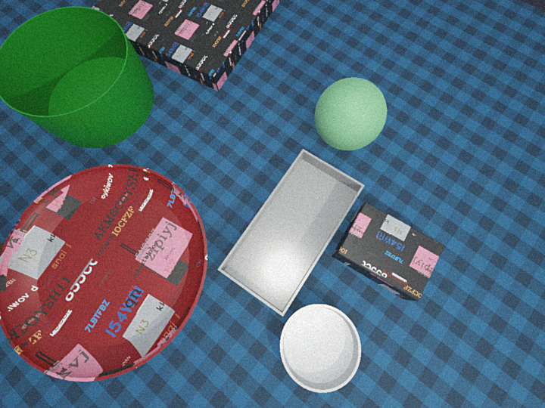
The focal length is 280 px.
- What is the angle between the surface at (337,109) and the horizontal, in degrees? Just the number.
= 38
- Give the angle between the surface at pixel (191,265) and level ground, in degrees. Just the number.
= 31
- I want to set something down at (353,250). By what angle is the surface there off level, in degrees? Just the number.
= 0
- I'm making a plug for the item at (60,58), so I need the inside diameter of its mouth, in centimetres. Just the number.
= 12
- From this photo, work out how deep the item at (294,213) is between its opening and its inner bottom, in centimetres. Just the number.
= 2
